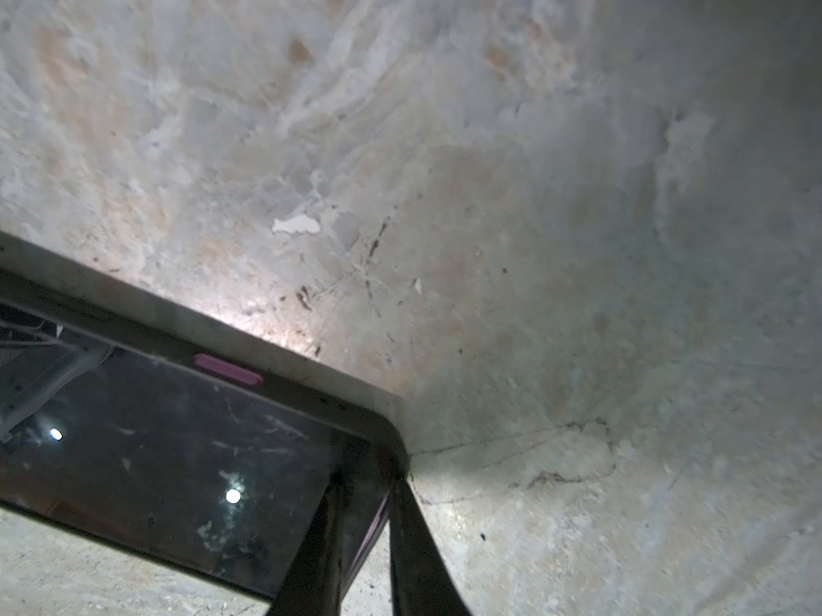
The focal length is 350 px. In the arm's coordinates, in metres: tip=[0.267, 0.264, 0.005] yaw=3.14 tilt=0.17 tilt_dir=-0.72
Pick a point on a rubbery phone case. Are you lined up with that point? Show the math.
Rubbery phone case: pixel (135, 333)
Going straight down, the gripper lands at: (363, 471)
Offset right in the image ≈ -0.061 m
Offset up in the image ≈ 0.041 m
Image right, in the arm's axes = (cos(yaw), sin(yaw)) = (cos(3.14), sin(3.14)) = (-1.000, 0.002)
Image up, in the arm's axes = (-sin(yaw), cos(yaw)) = (-0.002, -1.000)
Move = offset right × image right + offset up × image up = -0.061 × (-1.000, 0.002) + 0.041 × (-0.002, -1.000) = (0.061, -0.041) m
Goal = tip + move = (0.267, 0.264) + (0.061, -0.041) = (0.328, 0.223) m
Length of the move = √(0.061² + (-0.041)²) = 0.073 m
Lined up (within 0.02 m)? 0.073 ≥ 0.02, so no
